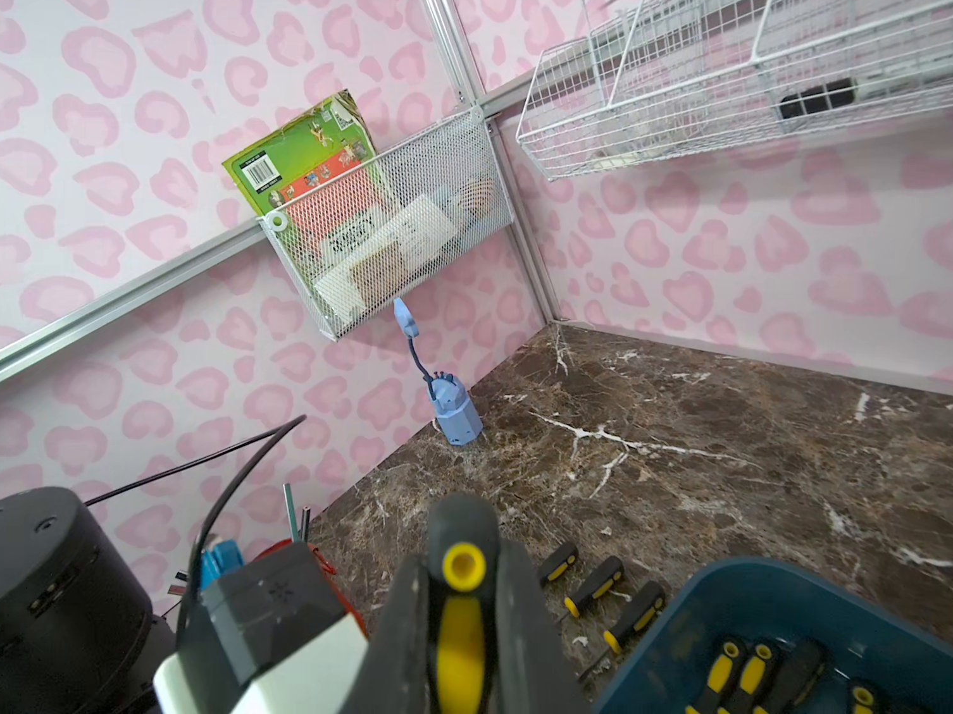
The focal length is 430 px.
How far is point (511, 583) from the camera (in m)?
0.077
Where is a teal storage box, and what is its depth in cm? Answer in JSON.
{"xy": [750, 599], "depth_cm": 30.0}
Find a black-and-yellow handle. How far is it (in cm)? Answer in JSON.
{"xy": [603, 578], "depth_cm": 37.5}
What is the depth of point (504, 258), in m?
0.825
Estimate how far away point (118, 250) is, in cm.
54.8
